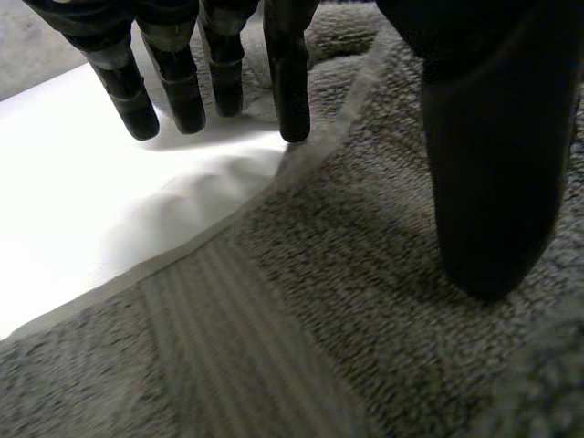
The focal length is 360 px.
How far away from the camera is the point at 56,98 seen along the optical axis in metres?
0.48

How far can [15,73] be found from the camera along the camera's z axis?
560 mm

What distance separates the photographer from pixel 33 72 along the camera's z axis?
1.894 ft

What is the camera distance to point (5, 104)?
51.7cm

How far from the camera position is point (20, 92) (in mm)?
570

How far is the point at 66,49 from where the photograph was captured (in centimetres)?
60.8

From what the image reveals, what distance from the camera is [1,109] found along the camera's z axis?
1.632 ft

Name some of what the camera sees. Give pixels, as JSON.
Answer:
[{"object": "bare table", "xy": [92, 210]}]

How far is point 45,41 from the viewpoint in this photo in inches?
22.90
